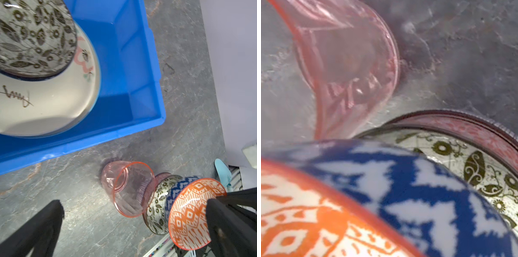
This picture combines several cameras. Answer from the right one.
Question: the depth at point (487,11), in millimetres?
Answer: Point (487,11) sits about 202 mm away.

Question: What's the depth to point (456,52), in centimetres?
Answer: Looks like 21.7 cm.

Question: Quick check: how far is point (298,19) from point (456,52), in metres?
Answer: Straight line: 0.093 m.

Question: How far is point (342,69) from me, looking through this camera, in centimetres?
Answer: That's 16.9 cm.

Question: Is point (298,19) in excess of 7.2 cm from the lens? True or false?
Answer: True

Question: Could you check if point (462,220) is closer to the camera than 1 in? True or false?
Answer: False

